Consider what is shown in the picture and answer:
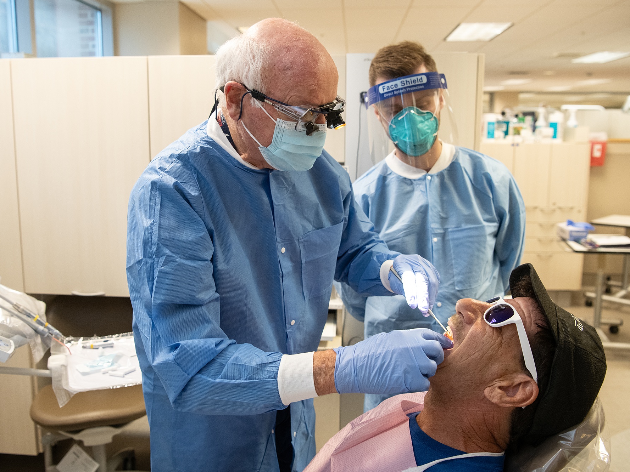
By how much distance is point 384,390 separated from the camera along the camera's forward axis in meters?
0.96

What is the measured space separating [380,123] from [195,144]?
918mm

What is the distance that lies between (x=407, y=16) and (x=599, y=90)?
9.15m

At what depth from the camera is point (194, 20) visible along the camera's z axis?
5.49 m

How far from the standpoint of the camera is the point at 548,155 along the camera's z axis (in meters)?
4.62

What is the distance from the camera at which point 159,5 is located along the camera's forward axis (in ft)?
16.3

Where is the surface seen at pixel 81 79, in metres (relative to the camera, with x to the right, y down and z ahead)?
(-1.11, -0.75, 2.23)

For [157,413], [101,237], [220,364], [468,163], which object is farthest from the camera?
[101,237]

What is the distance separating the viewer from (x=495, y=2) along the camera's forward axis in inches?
189

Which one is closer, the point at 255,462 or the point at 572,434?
the point at 572,434

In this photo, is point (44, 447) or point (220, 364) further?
point (44, 447)

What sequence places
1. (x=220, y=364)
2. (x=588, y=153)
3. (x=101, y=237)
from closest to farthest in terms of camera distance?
1. (x=220, y=364)
2. (x=101, y=237)
3. (x=588, y=153)

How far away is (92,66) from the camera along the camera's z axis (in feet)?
7.30

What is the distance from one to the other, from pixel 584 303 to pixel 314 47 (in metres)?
5.11

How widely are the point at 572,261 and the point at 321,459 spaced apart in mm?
4429

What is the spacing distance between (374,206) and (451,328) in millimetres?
708

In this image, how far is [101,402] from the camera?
207 centimetres

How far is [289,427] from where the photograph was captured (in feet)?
4.45

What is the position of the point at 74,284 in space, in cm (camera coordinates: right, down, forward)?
(-123, 25, 240)

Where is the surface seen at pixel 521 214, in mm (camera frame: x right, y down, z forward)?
(760, -80, 1709)

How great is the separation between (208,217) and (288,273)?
0.27 metres

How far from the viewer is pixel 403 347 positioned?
0.95 metres

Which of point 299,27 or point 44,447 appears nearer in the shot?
point 299,27
